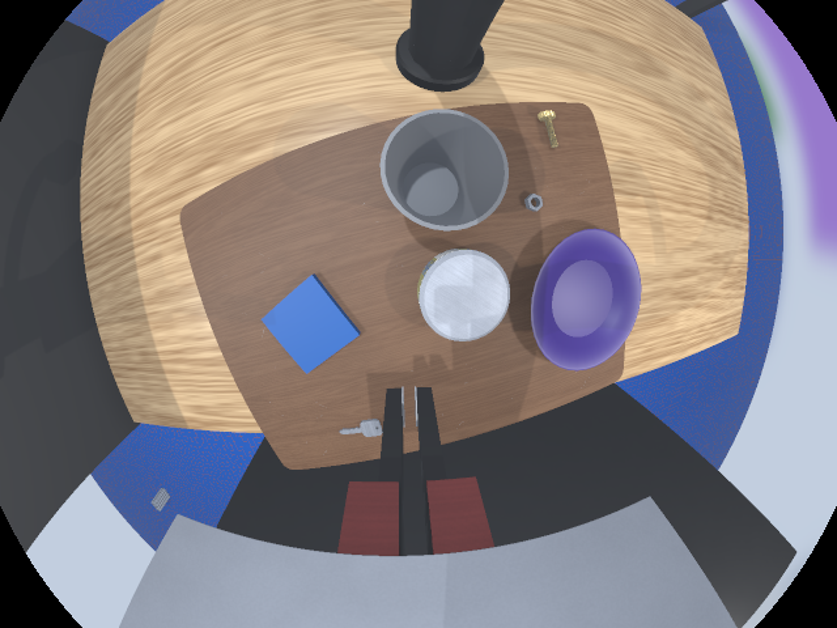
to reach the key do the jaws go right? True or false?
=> False.
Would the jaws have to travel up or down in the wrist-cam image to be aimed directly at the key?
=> Down.
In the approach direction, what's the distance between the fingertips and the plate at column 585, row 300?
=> 12.7 centimetres.
